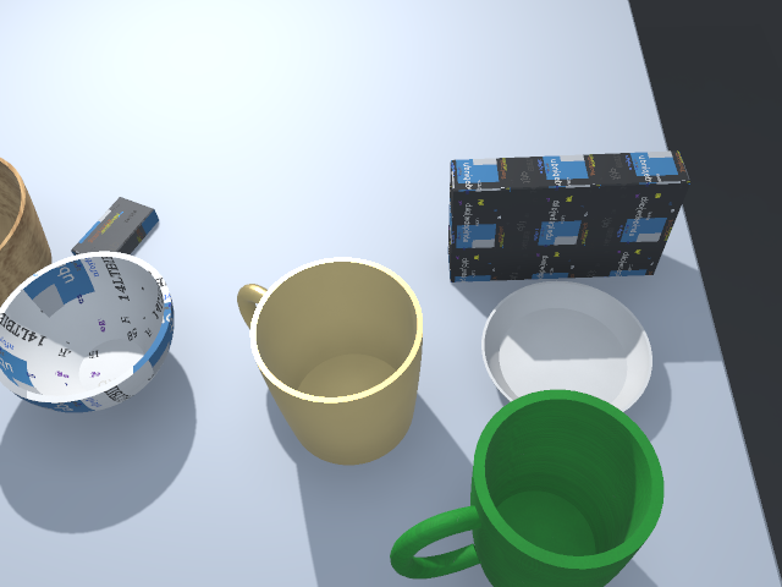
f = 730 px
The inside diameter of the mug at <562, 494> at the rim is 69 millimetres.
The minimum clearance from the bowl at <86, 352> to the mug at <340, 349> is 38 millimetres.
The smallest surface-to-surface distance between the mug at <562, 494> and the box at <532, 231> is 137 millimetres.
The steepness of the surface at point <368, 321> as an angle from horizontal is 85°.
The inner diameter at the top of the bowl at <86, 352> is 96 millimetres.
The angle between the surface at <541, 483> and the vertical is 8°.
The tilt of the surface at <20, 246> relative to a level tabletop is 83°.
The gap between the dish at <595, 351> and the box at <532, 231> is 14 millimetres.
